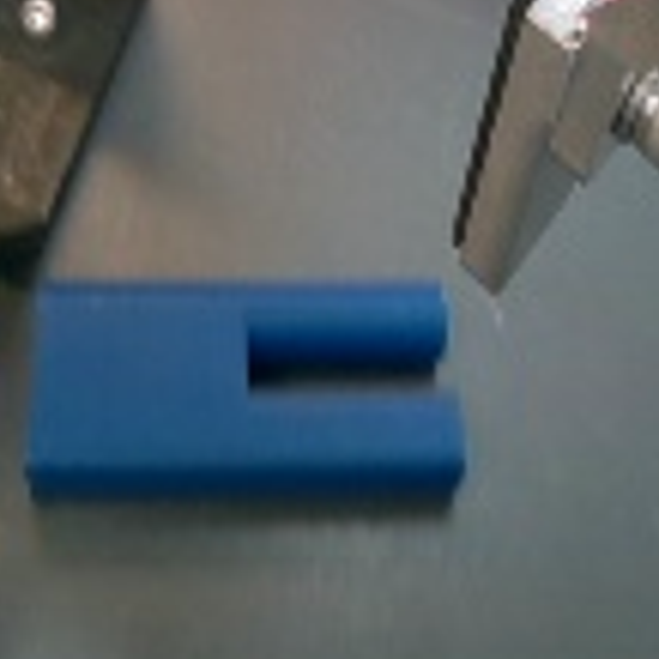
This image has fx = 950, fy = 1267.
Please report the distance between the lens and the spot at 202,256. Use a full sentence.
The distance between the lens and the spot at 202,256 is 25.0 centimeters.

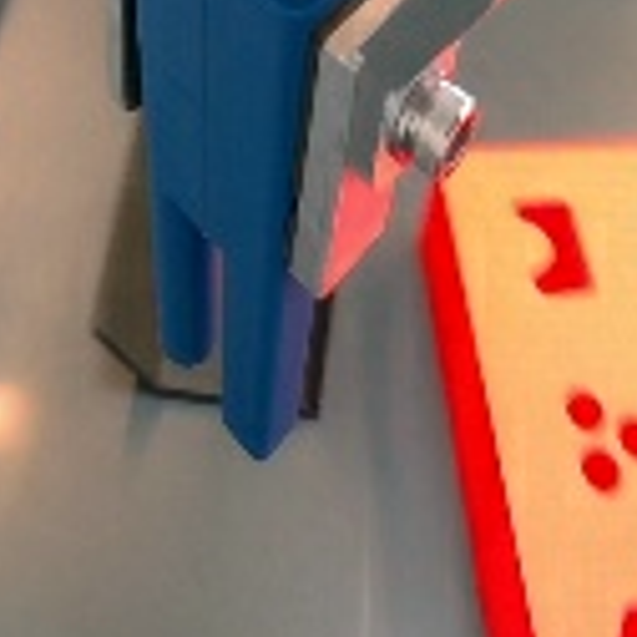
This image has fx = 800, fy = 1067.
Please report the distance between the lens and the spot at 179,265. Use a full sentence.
The distance between the lens and the spot at 179,265 is 16.9 centimeters.

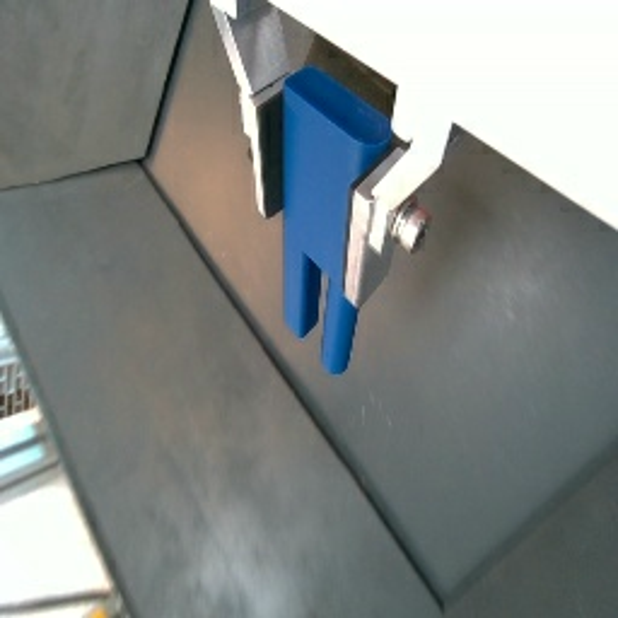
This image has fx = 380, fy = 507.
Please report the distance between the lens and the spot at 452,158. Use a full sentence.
The distance between the lens and the spot at 452,158 is 28.5 centimeters.

